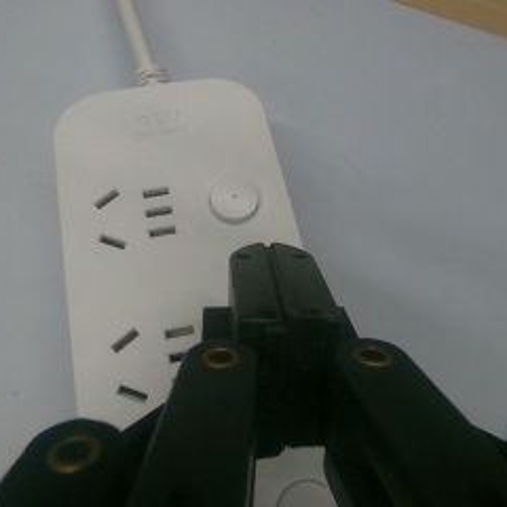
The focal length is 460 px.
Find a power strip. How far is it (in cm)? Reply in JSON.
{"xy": [178, 237], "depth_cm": 13.0}
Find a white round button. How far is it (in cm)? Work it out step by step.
Position in the image: (235, 201)
Edges: (214, 190), (254, 210)
Size in pixels = sqrt((254 - 214)^2 + (210 - 190)^2) = 45 px
Actual size ≈ 1.3 cm
Distance from the camera = focal length * actual size / size in pixels = 460 * 1.3 / 45 = 13.3 cm
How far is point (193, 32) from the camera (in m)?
0.199
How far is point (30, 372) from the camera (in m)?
0.146
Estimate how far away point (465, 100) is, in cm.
19.3
